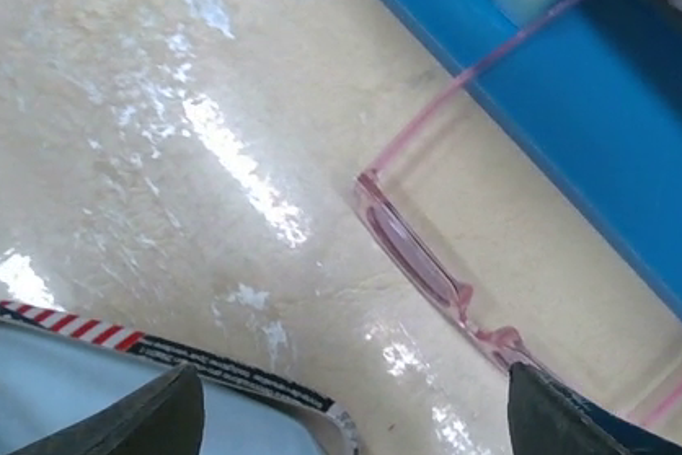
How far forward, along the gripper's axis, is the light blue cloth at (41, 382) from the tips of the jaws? 5.7 centimetres
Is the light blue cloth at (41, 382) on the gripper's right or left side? Left
